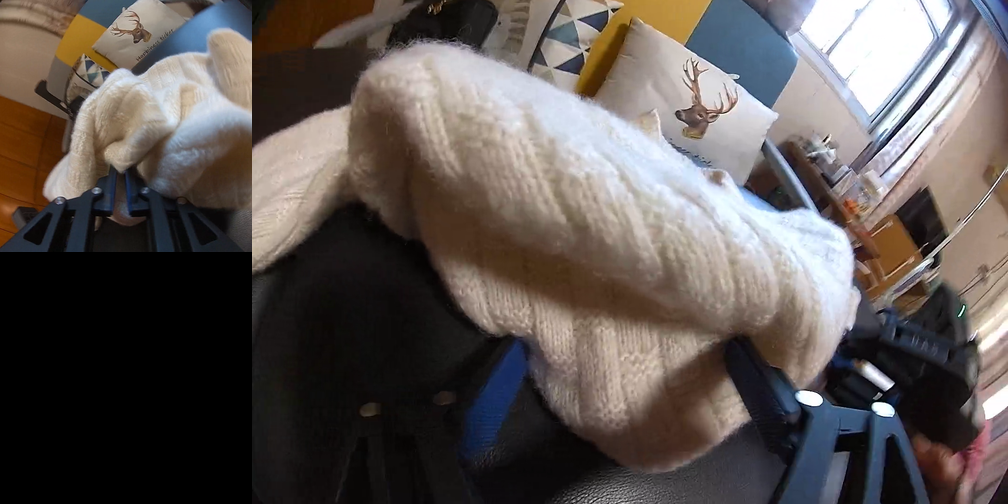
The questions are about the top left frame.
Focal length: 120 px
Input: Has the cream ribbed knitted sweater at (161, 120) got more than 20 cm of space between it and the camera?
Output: no
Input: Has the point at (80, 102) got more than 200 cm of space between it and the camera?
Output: no
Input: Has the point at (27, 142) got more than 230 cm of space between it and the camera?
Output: no
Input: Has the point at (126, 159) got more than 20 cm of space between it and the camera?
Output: no
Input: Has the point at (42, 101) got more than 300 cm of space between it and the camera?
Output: no
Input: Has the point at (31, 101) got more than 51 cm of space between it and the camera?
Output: yes
